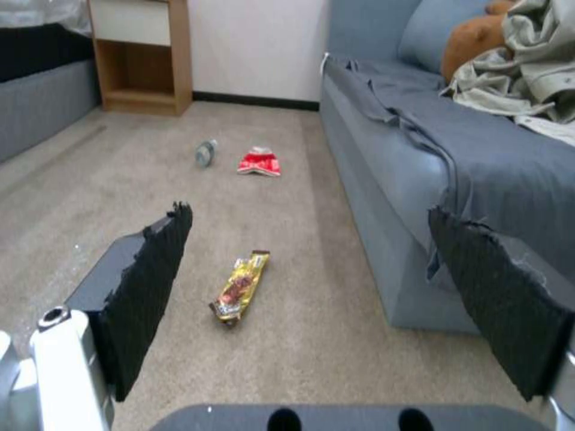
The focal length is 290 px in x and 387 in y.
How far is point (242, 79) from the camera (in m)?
1.87
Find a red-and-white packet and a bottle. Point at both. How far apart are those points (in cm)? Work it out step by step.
Red-and-white packet: at (260, 160), depth ≈ 118.4 cm
Bottle: at (206, 150), depth ≈ 115.7 cm
Gap across the image ≈ 21.3 cm
Depth gap = 118.4 - 115.7 = 2.7 cm
Straight-line distance = sqrt(gap across the image^2 + depth gap^2) = sqrt(21.3^2 + 2.7^2) = 21.5 cm
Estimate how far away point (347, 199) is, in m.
1.05
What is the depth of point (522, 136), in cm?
60.0
